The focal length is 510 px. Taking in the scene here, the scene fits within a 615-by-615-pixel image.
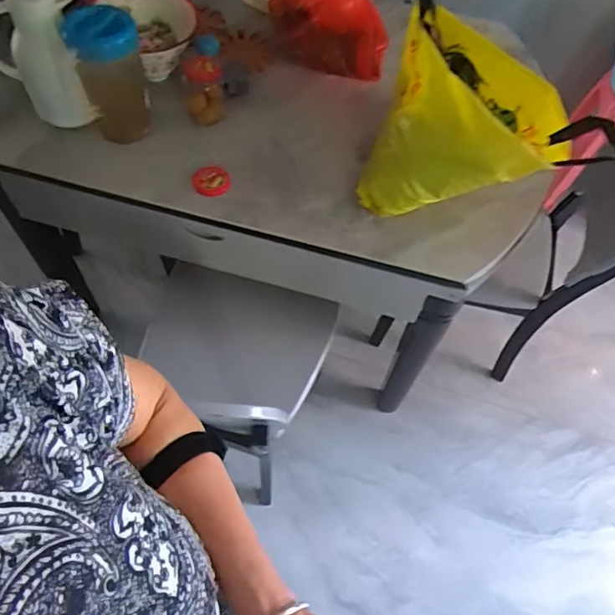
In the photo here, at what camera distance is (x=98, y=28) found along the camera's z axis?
87.5 centimetres

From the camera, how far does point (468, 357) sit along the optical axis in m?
1.59

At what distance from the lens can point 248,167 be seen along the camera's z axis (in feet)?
3.58

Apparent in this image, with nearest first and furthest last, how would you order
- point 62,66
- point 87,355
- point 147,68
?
point 87,355 → point 62,66 → point 147,68

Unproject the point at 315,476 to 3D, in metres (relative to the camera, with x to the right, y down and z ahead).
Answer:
(0.021, 0.480, 1.447)

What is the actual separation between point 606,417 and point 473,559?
62.5 centimetres

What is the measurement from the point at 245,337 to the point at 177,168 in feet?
1.35

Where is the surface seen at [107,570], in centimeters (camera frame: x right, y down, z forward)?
(-9.9, 13.0, 25.0)

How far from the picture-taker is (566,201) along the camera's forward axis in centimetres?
137.9

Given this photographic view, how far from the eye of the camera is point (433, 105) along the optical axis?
854 millimetres

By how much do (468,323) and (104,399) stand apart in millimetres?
1355

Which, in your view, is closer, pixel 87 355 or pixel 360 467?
pixel 87 355

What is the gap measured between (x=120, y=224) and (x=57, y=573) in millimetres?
936

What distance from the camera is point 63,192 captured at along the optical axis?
3.359ft

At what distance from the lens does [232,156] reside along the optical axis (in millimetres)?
1074

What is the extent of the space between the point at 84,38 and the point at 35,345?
85.3 centimetres

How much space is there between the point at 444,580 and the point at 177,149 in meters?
1.26

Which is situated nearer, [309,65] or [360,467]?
[309,65]

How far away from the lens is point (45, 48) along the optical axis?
912 millimetres

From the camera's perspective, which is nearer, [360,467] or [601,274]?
[601,274]

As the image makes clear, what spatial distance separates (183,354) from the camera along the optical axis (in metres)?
1.17

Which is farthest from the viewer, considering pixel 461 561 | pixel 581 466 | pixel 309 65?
pixel 581 466

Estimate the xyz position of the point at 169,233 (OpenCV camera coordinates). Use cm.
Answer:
(-28.5, -15.2, 104.7)
